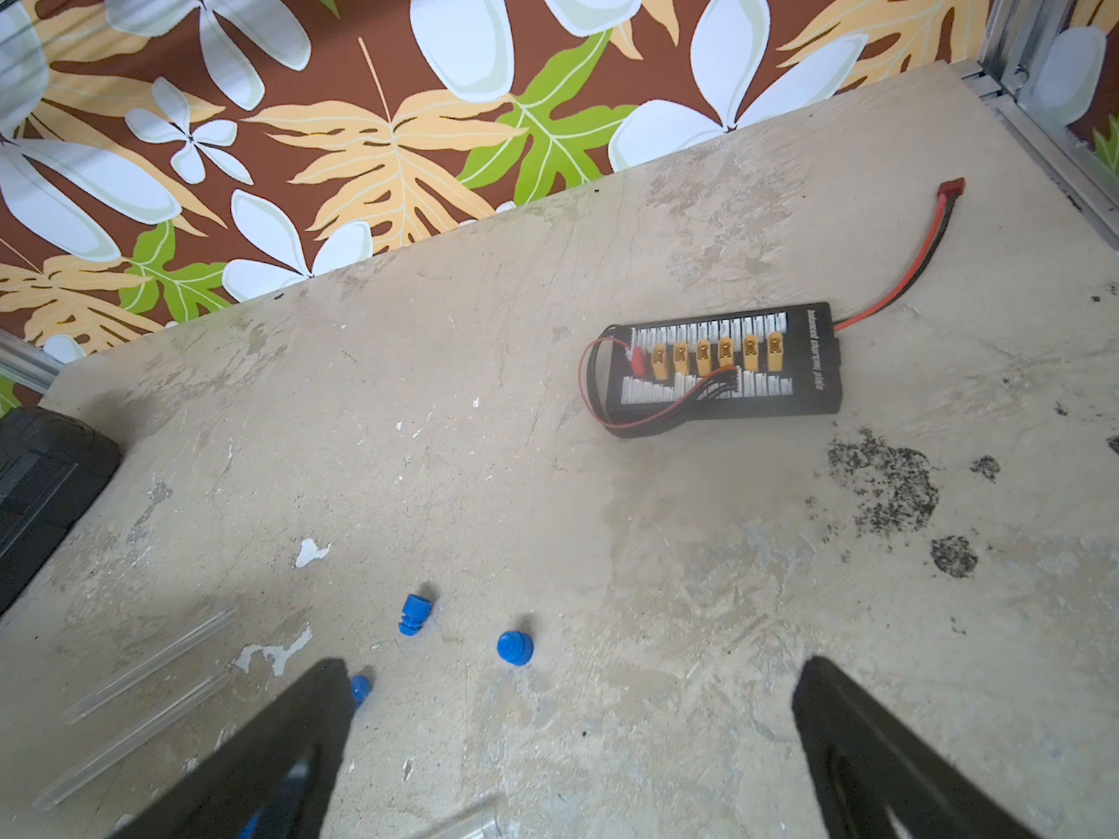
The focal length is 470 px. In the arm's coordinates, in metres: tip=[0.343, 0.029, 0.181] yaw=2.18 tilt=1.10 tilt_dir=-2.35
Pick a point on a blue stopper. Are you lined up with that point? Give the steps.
Blue stopper: pixel (513, 644)
Going straight down, the gripper lands at: (687, 733)
Gap right in the image ≈ -0.087 m
Gap up in the image ≈ 0.038 m
Image right, in the arm's axes = (cos(yaw), sin(yaw)) = (cos(2.18), sin(2.18)) = (-0.572, 0.820)
Image up, in the arm's axes = (-sin(yaw), cos(yaw)) = (-0.820, -0.572)
Move = gap right × image right + gap up × image up = -0.087 × (-0.572, 0.820) + 0.038 × (-0.820, -0.572) = (0.019, -0.093) m
New position = tip + move = (0.343, 0.029) + (0.019, -0.093) = (0.362, -0.064) m
Length of the move = √(0.019² + (-0.093)²) = 0.095 m
Lined up (within 0.02 m)? 0.095 ≥ 0.02, so no
